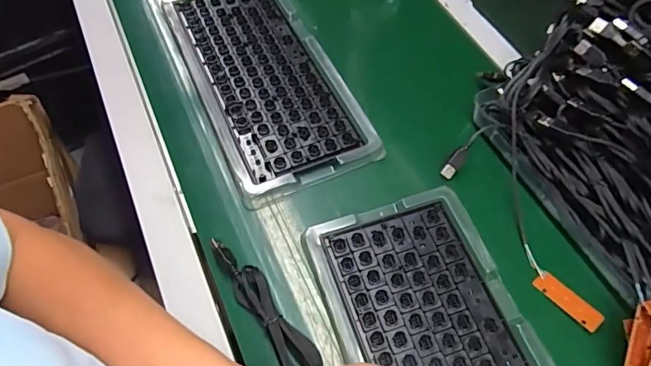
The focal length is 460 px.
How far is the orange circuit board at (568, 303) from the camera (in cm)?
41.3
